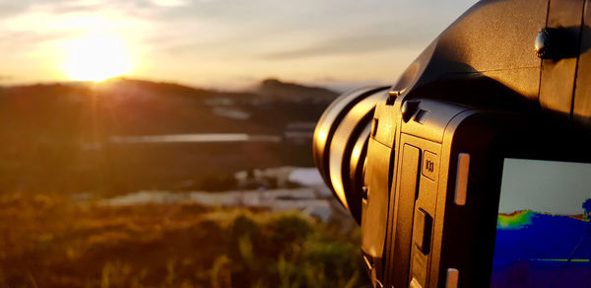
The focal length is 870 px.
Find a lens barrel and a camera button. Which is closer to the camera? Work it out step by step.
Lens barrel: at (347, 144), depth ≈ 53.4 cm
Camera button: at (423, 231), depth ≈ 34.6 cm
Depths: 34.6 < 53.4
Closer: camera button
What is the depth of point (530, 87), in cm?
34.8
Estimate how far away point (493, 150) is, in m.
0.317
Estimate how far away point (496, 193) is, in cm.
31.9
